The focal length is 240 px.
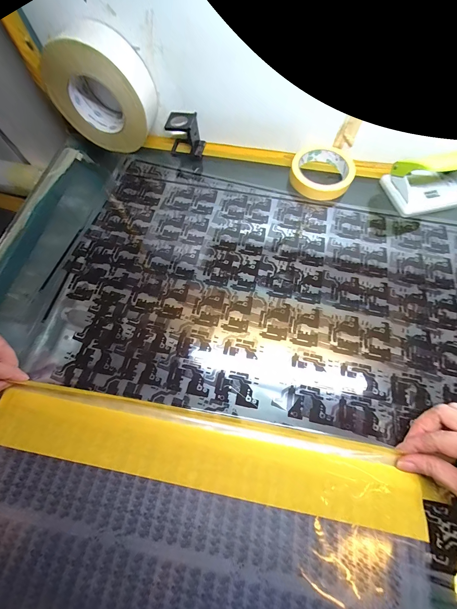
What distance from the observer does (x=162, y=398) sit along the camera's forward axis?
0.896 ft

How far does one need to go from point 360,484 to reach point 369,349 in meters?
0.142

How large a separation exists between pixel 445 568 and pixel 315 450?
14.2cm

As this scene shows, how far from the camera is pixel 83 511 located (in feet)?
0.770

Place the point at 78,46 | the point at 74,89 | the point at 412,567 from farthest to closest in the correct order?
the point at 74,89, the point at 78,46, the point at 412,567

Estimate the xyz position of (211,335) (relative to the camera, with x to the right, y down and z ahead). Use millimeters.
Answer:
(-22, 38, 299)

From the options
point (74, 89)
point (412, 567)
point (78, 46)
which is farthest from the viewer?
point (74, 89)

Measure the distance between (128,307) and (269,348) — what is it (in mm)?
190

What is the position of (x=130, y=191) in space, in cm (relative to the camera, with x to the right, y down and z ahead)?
(-15.9, -18.4, 38.9)

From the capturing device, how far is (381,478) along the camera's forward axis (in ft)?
0.785

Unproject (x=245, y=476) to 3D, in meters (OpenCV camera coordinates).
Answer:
(0.017, 0.174, 0.242)

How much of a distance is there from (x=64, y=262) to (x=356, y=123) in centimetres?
47.7

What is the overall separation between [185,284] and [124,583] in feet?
0.988

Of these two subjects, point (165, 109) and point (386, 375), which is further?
point (165, 109)

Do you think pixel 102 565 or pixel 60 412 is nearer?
pixel 102 565

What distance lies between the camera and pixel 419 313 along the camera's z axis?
0.308 metres

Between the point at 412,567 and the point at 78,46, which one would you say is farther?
the point at 78,46

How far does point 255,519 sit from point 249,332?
185mm

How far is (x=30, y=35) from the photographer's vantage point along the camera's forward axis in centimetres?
31.8

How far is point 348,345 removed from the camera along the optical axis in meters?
0.293

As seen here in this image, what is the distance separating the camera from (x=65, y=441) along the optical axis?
0.846 feet

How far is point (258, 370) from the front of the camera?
0.931 ft

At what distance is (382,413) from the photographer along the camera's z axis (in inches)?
10.45
